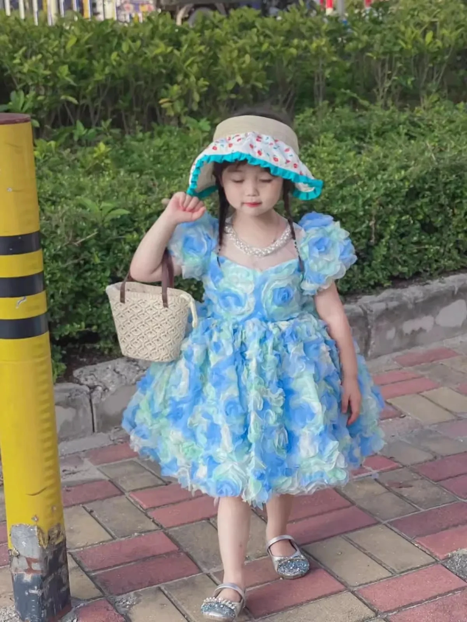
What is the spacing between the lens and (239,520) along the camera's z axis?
2.45 metres

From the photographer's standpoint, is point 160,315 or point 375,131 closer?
point 160,315

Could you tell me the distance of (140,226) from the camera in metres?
3.78

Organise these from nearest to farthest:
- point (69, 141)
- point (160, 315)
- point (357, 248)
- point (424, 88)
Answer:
point (160, 315)
point (357, 248)
point (69, 141)
point (424, 88)

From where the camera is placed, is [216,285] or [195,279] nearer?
[216,285]

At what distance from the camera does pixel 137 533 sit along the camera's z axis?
2.91 meters

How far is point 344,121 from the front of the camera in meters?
5.58

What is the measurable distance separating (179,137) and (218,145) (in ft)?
9.80

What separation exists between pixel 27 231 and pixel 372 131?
3775mm

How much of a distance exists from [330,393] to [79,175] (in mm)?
2459

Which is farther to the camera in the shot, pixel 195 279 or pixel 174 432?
pixel 195 279

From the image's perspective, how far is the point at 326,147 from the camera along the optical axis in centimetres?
507

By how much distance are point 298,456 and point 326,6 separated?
7892 mm

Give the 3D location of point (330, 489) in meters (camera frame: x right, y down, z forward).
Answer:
(0.35, 0.65, 3.20)

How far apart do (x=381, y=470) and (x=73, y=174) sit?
2281mm

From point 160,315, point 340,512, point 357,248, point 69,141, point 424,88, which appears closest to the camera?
point 160,315

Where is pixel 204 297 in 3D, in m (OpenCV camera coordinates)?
(-0.09, -0.04, 2.63)

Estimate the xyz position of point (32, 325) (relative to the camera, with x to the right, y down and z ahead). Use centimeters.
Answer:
(-50, 4, 219)

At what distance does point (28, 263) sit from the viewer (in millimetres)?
2152

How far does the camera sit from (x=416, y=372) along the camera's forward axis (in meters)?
4.20

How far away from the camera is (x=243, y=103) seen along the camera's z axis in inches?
227

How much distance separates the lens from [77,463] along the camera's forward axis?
3391 mm

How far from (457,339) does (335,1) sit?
4.53 m
